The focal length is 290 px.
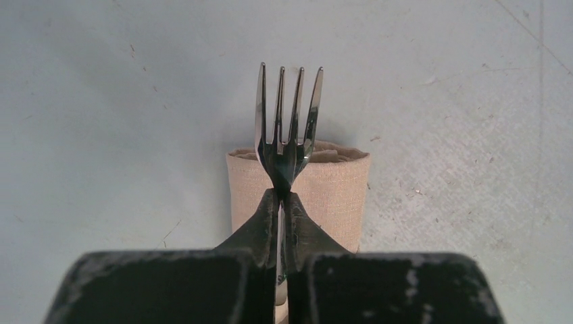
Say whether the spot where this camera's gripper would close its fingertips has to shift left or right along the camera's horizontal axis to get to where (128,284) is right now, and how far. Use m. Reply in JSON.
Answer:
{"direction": "left", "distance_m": 0.016}

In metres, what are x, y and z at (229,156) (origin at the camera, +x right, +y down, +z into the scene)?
(-0.041, -0.004, 0.205)

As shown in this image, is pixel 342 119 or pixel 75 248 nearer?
pixel 342 119

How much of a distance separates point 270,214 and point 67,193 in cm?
22.1

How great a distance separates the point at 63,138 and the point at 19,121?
35 millimetres

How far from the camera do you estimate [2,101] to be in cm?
22.3

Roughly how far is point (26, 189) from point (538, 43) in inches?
15.97

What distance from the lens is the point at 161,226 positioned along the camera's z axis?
24.3 cm

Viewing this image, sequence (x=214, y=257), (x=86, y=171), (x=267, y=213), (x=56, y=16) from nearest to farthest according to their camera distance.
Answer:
1. (x=214, y=257)
2. (x=267, y=213)
3. (x=56, y=16)
4. (x=86, y=171)

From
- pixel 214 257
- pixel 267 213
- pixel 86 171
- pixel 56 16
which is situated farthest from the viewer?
pixel 86 171

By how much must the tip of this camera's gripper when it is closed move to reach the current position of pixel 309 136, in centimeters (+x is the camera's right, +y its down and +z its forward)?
(1.2, -3.0, -1.3)

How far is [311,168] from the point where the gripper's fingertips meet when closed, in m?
0.044

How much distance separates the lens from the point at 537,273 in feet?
0.784

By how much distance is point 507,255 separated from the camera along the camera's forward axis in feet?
0.775

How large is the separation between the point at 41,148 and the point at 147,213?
98 mm

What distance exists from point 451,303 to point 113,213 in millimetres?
269

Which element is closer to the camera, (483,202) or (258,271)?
(258,271)

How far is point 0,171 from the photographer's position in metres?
0.237

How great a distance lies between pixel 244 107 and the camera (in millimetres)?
216

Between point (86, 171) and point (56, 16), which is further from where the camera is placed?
point (86, 171)

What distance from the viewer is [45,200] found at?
242 millimetres

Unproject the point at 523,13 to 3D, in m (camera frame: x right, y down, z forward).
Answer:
(0.157, -0.101, 0.193)

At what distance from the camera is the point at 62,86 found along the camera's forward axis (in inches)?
8.58

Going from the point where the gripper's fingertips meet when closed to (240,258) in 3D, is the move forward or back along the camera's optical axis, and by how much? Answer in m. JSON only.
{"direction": "back", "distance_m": 0.112}

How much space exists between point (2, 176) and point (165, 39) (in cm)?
18.2

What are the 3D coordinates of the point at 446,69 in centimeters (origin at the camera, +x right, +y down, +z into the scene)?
(11.2, -6.6, 20.3)

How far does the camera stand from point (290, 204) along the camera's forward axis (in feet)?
0.392
